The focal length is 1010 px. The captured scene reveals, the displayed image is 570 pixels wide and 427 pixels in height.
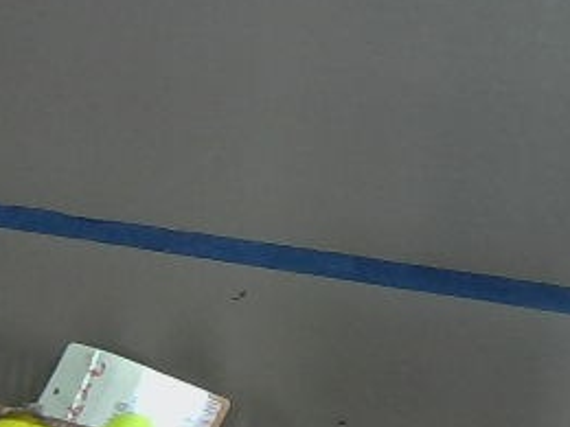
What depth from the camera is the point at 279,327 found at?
1.316ft

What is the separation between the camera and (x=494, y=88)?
1.297 ft

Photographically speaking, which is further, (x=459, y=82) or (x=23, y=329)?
(x=23, y=329)

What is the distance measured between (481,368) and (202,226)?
0.126 metres

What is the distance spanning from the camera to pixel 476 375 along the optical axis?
0.375m

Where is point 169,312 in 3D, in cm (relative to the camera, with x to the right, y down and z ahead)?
(-4.6, 4.0, 41.5)

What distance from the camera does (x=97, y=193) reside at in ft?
1.426

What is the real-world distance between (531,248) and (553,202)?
0.020m

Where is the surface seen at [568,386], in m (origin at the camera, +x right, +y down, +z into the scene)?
(0.105, 0.064, 0.364)

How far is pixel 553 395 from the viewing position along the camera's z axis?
36.5 cm

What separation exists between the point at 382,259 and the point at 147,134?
0.112 m

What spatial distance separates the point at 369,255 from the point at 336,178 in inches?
1.33

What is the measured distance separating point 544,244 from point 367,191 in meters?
0.073

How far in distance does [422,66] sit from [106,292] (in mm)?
156

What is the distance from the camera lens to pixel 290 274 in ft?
1.325

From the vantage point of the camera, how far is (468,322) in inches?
14.96

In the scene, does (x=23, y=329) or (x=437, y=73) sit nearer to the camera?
(x=437, y=73)

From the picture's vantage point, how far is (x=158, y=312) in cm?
41.7

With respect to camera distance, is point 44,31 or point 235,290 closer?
point 235,290

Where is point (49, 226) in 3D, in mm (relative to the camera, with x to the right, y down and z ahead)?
(-96, 6, 438)

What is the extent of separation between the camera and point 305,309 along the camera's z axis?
0.399 meters
